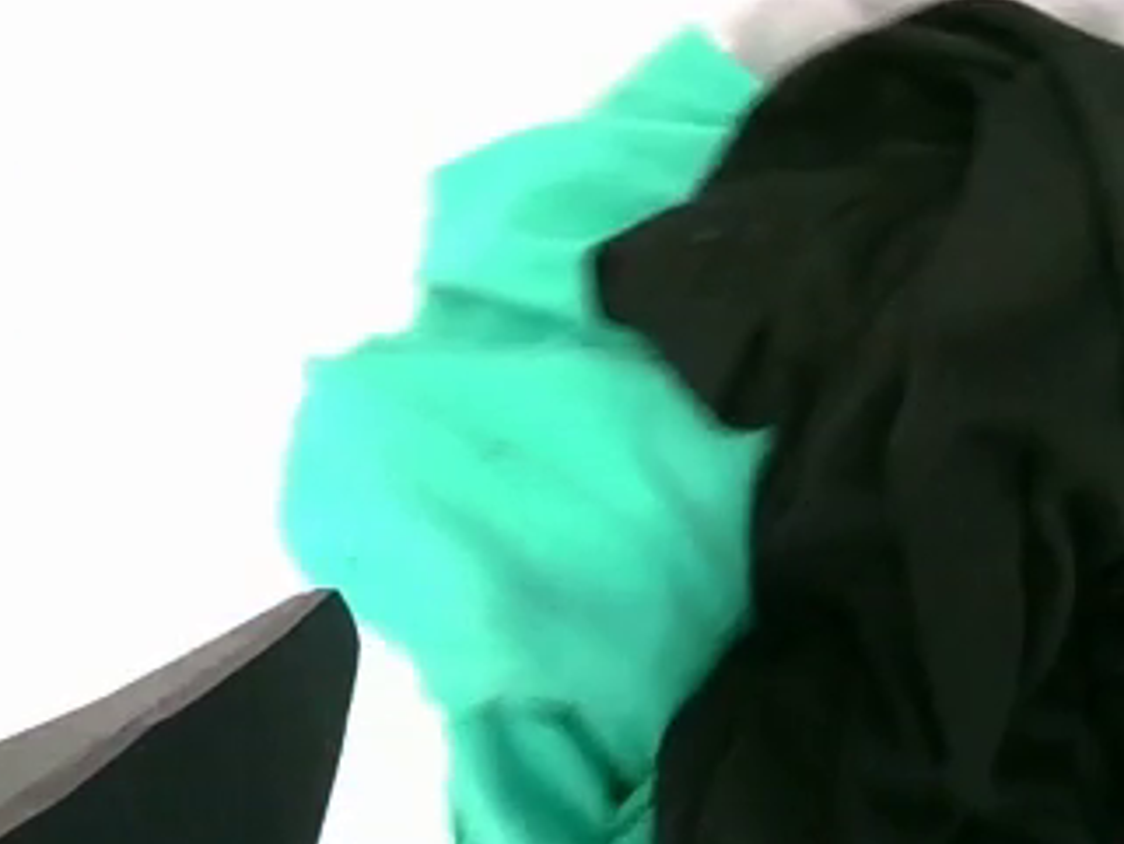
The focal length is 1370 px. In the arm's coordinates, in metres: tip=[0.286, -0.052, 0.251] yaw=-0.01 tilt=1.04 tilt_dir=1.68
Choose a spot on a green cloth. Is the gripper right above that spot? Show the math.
Green cloth: at (519, 499)
Going straight down, the gripper lands at: (854, 642)
Gap right in the picture ≈ -0.061 m
Gap up in the picture ≈ 0.026 m
Picture right, in the arm's axes = (cos(yaw), sin(yaw)) = (cos(-0.01), sin(-0.01)) = (1.000, -0.010)
Picture up, in the arm's axes = (-sin(yaw), cos(yaw)) = (0.010, 1.000)
Move = gap right * picture right + gap up * picture up = -0.061 * (1.000, -0.010) + 0.026 * (0.010, 1.000) = (-0.061, 0.027) m
Goal = tip + move = (0.286, -0.052) + (-0.061, 0.027) = (0.225, -0.025) m
Distance to move = sqrt((-0.061)^2 + 0.027^2) = 0.067 m
Lined up (within 0.02 m)? 0.067 >= 0.02, so no
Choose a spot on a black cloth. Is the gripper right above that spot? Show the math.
Black cloth: at (1034, 285)
Going straight down, the gripper lands at: (854, 642)
Gap right in the picture ≈ 0.033 m
Gap up in the picture ≈ 0.055 m
Picture right, in the arm's axes = (cos(yaw), sin(yaw)) = (cos(-0.01), sin(-0.01)) = (1.000, -0.010)
Picture up, in the arm's axes = (-sin(yaw), cos(yaw)) = (0.010, 1.000)
Move = gap right * picture right + gap up * picture up = 0.033 * (1.000, -0.010) + 0.055 * (0.010, 1.000) = (0.034, 0.055) m
Goal = tip + move = (0.286, -0.052) + (0.034, 0.055) = (0.320, 0.003) m
Distance to move = sqrt(0.034^2 + 0.055^2) = 0.065 m
Lined up (within 0.02 m)? 0.065 >= 0.02, so no
